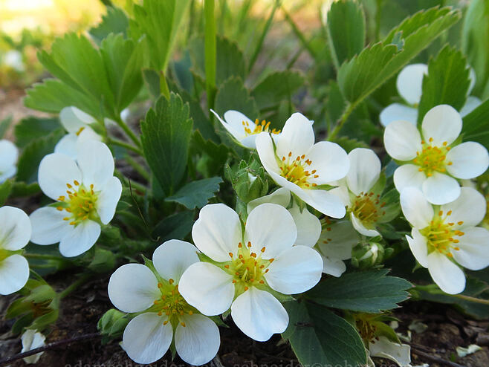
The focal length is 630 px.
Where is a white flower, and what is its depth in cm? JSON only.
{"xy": [249, 267], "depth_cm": 10.5}
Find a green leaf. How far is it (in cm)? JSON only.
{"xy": [391, 53], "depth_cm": 11.7}
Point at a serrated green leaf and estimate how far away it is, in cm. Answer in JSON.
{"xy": [361, 291], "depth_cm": 11.2}
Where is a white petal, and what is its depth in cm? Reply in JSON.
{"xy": [295, 270], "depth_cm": 10.3}
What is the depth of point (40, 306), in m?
0.118
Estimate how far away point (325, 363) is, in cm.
10.8
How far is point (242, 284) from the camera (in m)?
0.105
